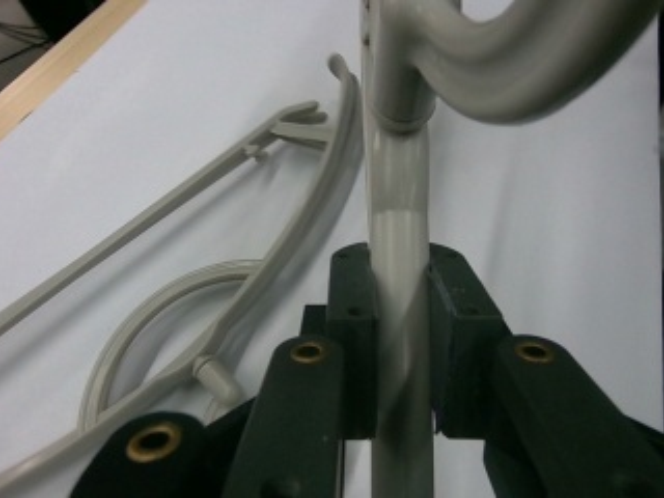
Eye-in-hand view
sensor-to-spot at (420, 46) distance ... 7 cm
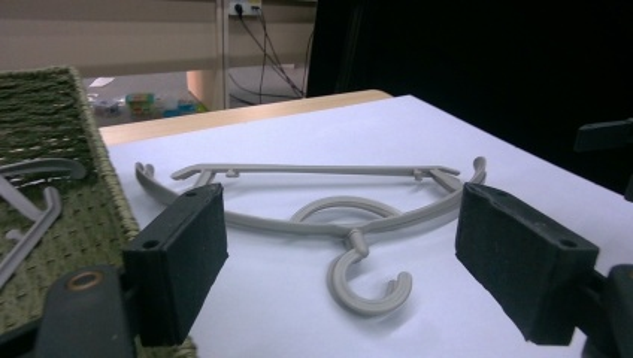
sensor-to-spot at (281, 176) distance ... 41 cm
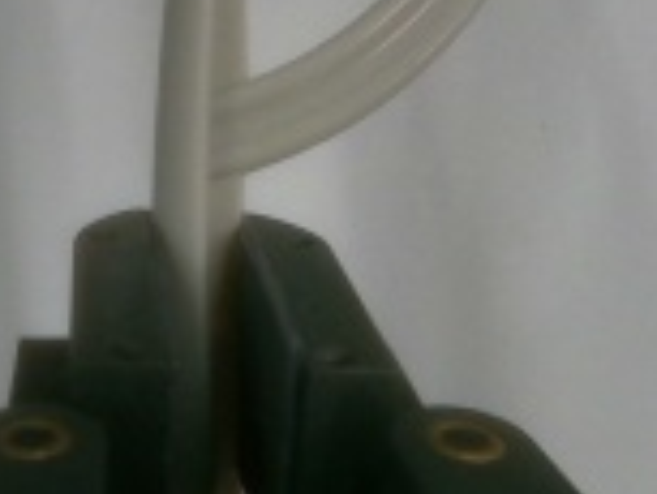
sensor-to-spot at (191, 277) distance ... 9 cm
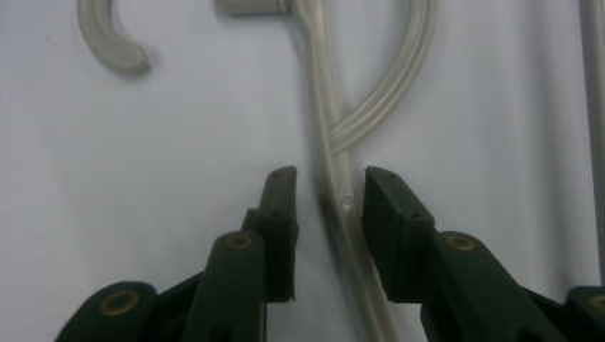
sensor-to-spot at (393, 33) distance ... 12 cm
